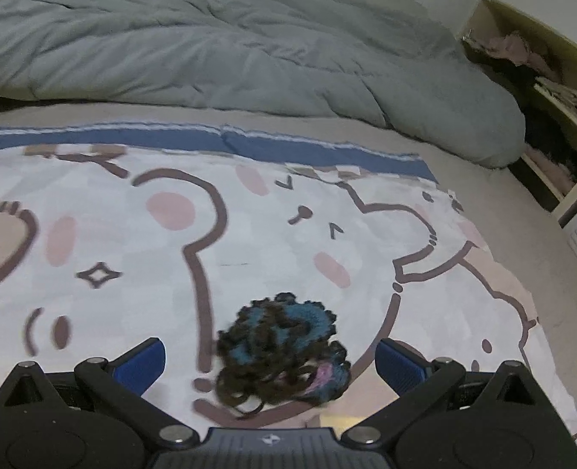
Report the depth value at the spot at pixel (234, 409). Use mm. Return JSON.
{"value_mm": 188}
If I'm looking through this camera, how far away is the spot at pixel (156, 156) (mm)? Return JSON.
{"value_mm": 311}
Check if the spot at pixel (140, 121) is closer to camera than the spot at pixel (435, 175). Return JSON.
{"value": true}
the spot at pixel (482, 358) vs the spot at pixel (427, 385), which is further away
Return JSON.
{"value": "spot at pixel (482, 358)"}
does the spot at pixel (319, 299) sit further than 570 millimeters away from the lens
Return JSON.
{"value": false}
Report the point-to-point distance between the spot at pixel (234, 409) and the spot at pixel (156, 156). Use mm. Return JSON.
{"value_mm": 257}
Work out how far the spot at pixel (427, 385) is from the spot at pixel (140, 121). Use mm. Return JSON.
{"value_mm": 438}
